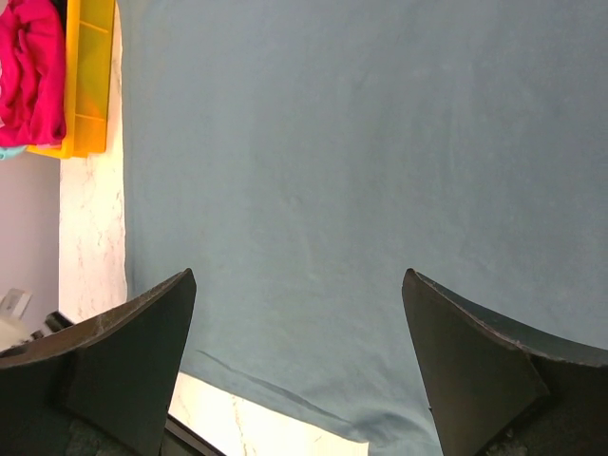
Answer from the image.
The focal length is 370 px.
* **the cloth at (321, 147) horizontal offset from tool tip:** 0.020 meters to the right
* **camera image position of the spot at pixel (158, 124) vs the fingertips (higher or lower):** higher
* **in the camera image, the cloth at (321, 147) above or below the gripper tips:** above
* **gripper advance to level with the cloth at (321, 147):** 0.184 meters
